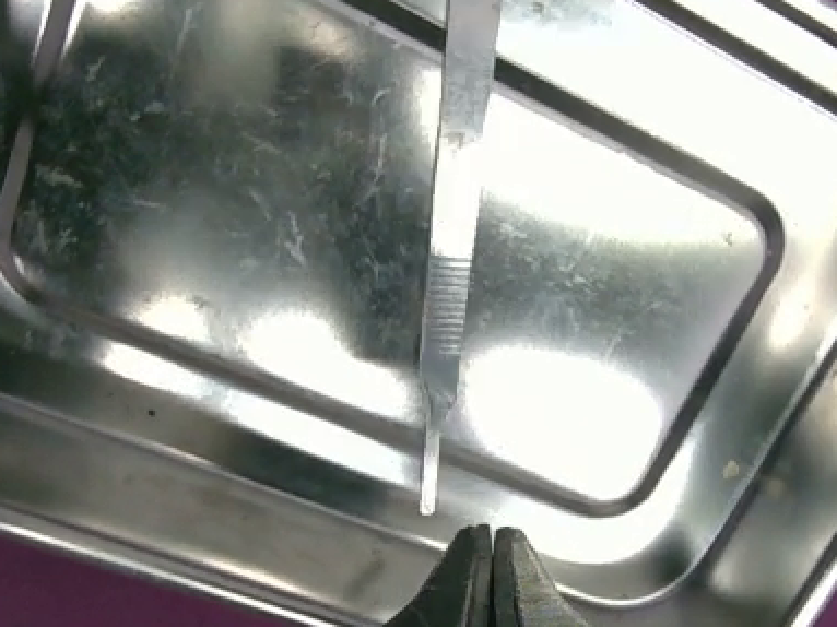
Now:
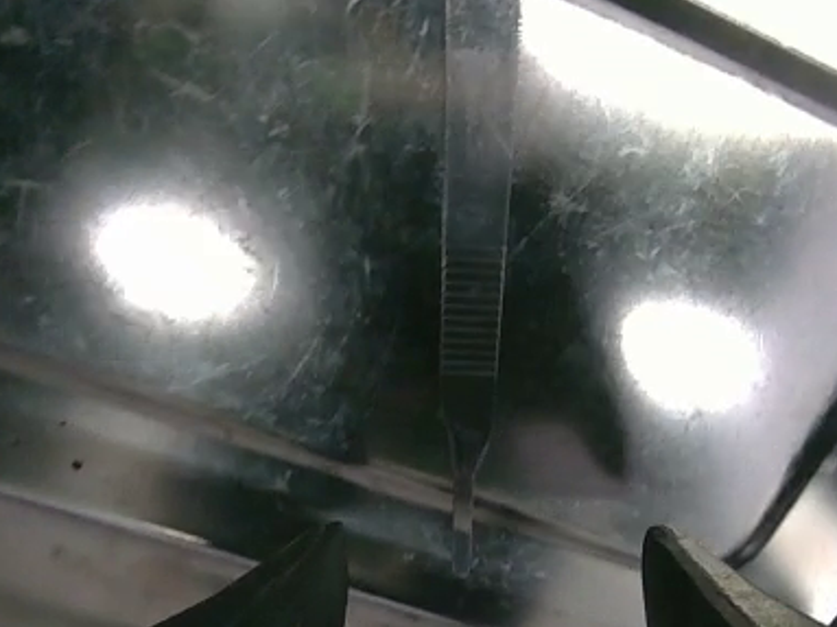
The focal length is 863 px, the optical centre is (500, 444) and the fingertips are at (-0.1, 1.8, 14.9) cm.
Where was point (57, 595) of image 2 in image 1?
[129, 507]
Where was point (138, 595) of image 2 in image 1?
[190, 515]
